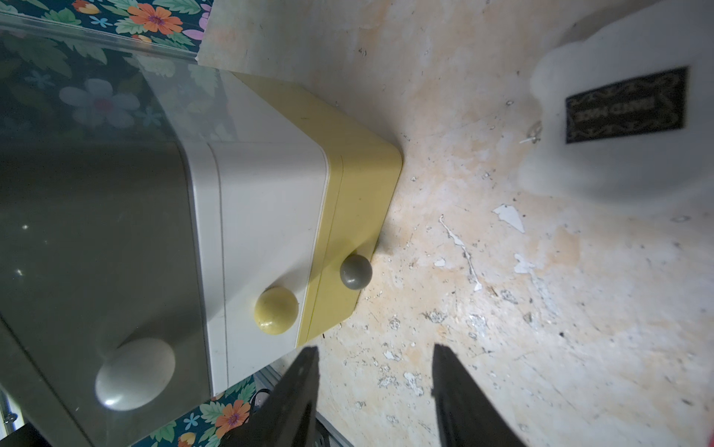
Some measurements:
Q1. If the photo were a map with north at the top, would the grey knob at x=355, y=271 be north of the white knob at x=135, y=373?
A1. yes

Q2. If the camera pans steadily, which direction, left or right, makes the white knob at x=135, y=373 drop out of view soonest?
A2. right

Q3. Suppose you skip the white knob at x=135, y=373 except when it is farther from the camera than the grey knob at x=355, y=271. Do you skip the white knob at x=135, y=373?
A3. yes

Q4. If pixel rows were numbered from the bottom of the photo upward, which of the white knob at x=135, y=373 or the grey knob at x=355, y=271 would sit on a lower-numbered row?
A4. the white knob

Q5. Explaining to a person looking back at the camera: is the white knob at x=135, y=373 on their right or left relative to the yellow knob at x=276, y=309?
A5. right

